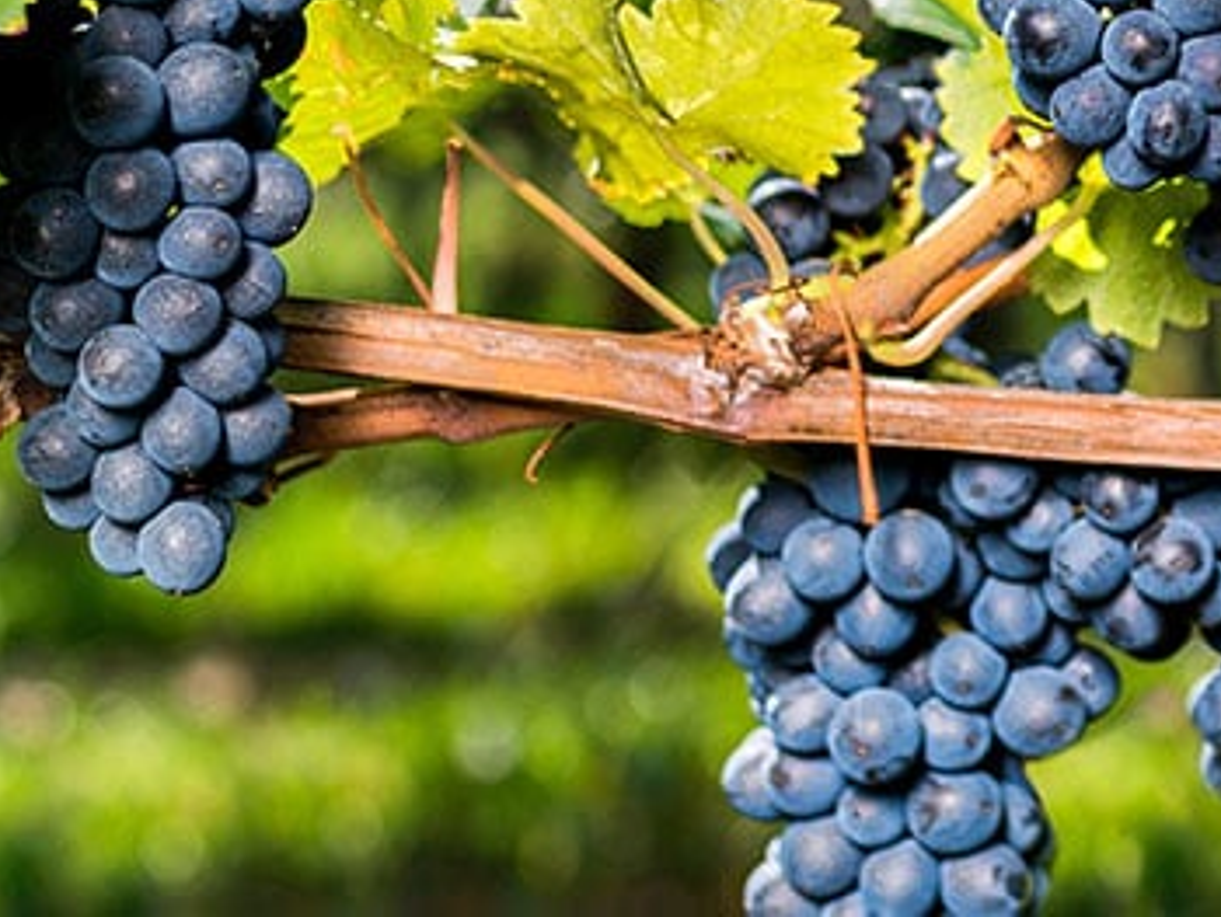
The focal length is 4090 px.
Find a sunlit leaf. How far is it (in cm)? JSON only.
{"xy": [375, 74], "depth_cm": 64.6}
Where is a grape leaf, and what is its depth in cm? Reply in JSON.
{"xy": [678, 78], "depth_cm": 63.9}
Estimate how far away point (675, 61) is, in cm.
63.6
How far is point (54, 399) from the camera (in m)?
0.591
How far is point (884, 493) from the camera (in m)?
0.640
